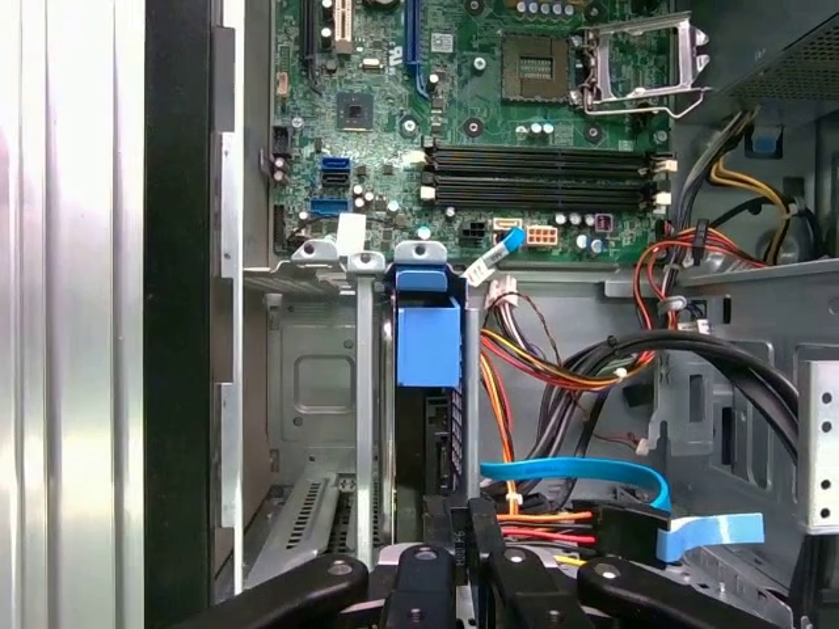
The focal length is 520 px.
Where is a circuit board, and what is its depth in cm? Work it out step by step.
Position in the image: (488, 75)
Endpoints: (274, 132), (667, 132)
Apparent span = 667 - 274 = 393 px
True span ≈ 24.2 cm
Depth = focal length · true span / apparent span = 520 · 24.2 / 393 = 32.0 cm
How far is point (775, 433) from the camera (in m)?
0.22
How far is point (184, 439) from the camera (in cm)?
15.1
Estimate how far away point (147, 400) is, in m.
0.15
